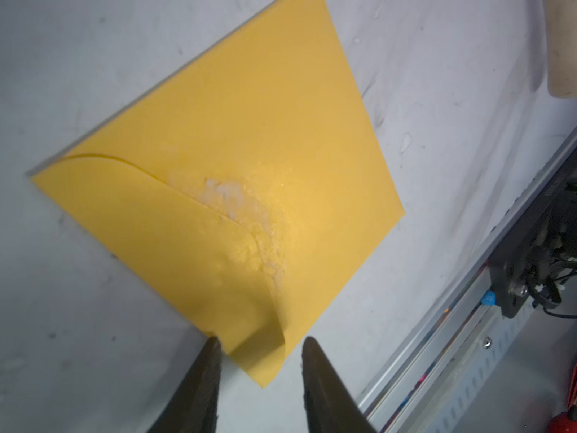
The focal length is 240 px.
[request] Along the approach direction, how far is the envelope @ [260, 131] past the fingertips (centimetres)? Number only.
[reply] 3.0
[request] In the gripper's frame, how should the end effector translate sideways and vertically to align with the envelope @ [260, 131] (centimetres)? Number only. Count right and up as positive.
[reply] (-0.1, 7.3)
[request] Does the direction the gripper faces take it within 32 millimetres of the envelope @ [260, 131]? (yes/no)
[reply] no
